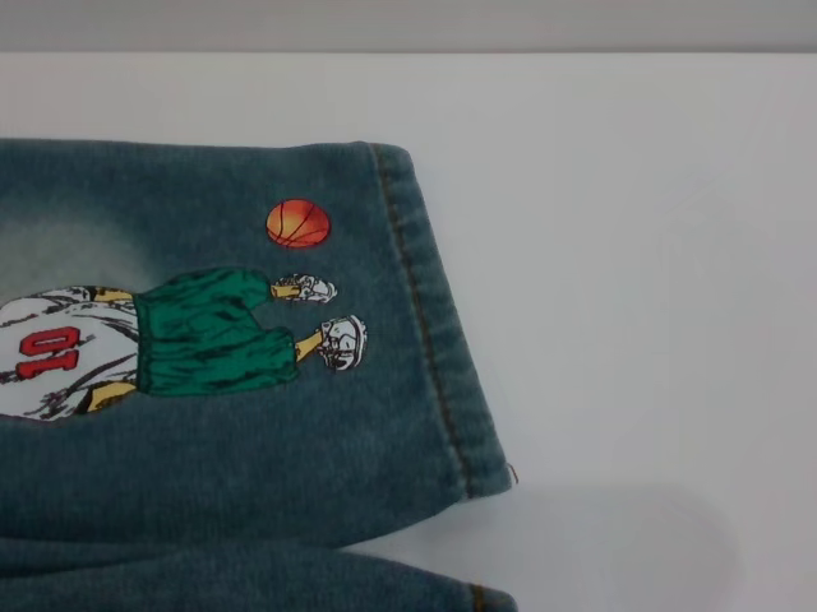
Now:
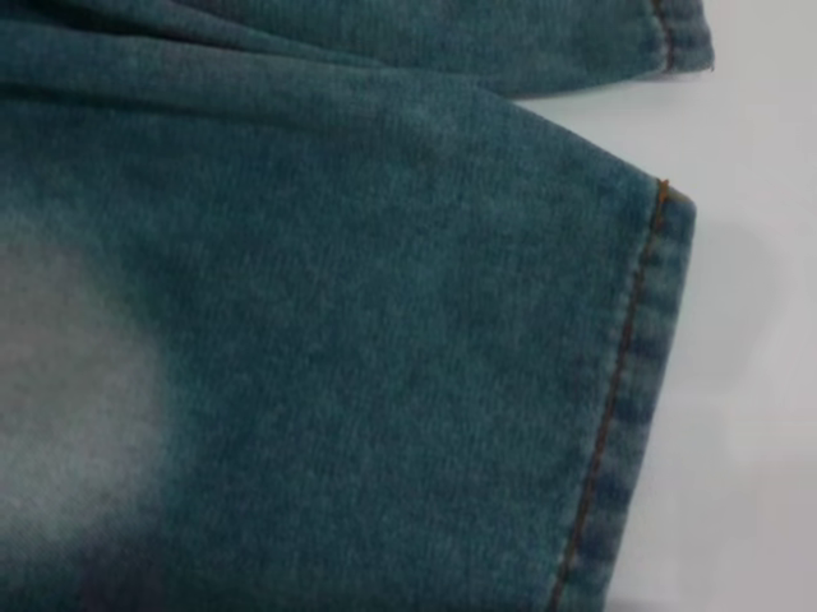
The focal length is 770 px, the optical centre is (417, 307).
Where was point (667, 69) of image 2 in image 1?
[469, 498]
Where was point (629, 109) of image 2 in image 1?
[442, 541]
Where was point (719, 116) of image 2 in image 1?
[529, 533]
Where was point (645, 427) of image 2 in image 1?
out of view
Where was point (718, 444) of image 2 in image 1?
out of view
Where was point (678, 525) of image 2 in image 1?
out of view
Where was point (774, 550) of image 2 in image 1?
out of view
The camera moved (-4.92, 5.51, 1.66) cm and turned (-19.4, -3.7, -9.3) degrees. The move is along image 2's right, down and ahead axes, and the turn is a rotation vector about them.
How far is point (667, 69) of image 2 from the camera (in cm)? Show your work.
Same point in image 1: (469, 498)
Lens distortion: small
Corrected for the turn = (469, 498) rotated by (19.4, 3.7, 9.3) degrees = (507, 244)
Disparity in y = 244 - 69 = 175 px
Pixels from centre = 244 - 307 = -63 px
Depth = (focal length * move down - pixels from centre * move ahead) / disparity = (770 * 5.51 - (-63) * 1.66) / 175 = (4242.7 - (-104.58)) / 175 = 4347.28 / 175 = 24.8 cm
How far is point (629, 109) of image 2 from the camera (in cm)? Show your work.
Same point in image 1: (442, 541)
Lens distortion: small
Corrected for the turn = (442, 541) rotated by (19.4, 3.7, 9.3) degrees = (474, 280)
Disparity in y = 280 - 109 = 171 px
Pixels from centre = 280 - 307 = -27 px
Depth = (focal length * move down - pixels from centre * move ahead) / disparity = (770 * 5.51 - (-27) * 1.66) / 171 = (4242.7 - (-44.82)) / 171 = 4287.52 / 171 = 25.1 cm
